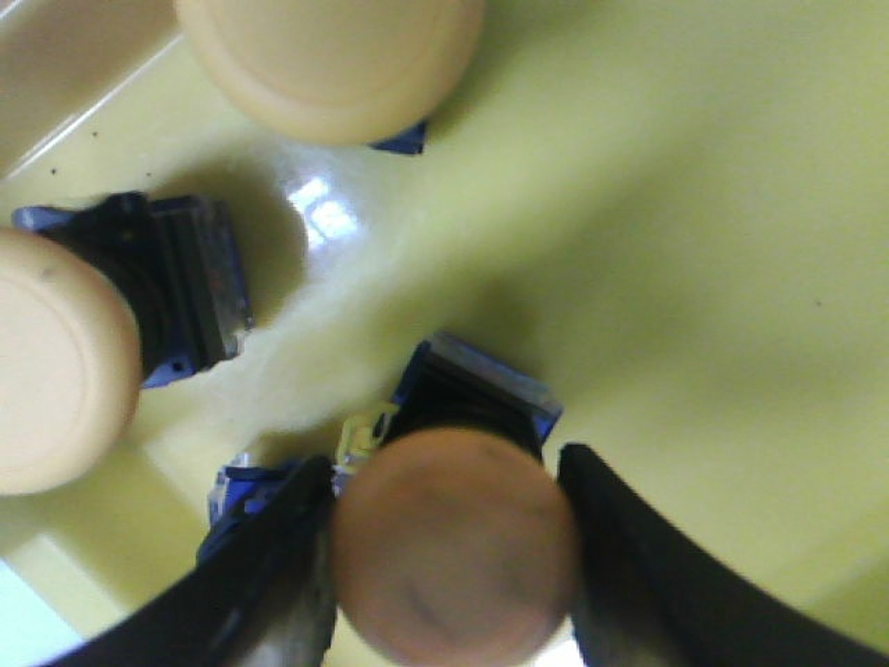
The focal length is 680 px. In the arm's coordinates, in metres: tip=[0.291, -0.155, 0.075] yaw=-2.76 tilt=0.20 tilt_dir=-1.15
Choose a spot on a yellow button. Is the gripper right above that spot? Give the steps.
Yellow button: pixel (70, 332)
Where the gripper would land: (457, 505)
Gap right in the picture ≈ -0.053 m
Gap up in the picture ≈ 0.034 m
Picture right, in the arm's axes = (cos(yaw), sin(yaw)) = (cos(-2.76), sin(-2.76)) = (-0.928, -0.372)
Picture up, in the arm's axes = (-sin(yaw), cos(yaw)) = (0.372, -0.928)
Move = gap right × picture right + gap up × picture up = -0.053 × (-0.928, -0.372) + 0.034 × (0.372, -0.928) = (0.062, -0.012) m
Goal = tip + move = (0.291, -0.155) + (0.062, -0.012) = (0.353, -0.167) m
Distance to move = √(0.062² + (-0.012)²) = 0.063 m
Lined up (within 0.02 m)? 0.063 ≥ 0.02, so no
